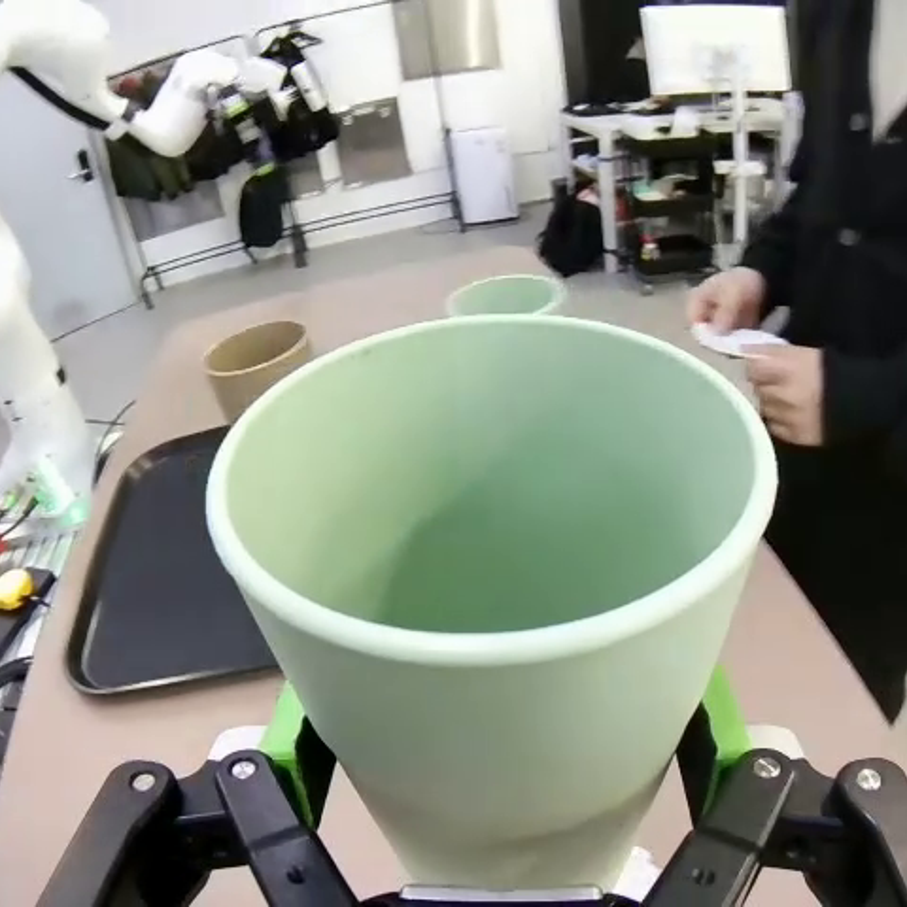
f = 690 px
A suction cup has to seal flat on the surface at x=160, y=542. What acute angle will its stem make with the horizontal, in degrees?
around 90 deg
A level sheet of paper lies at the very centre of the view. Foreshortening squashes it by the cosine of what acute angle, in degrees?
around 55 deg
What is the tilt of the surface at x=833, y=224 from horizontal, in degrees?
around 77 deg
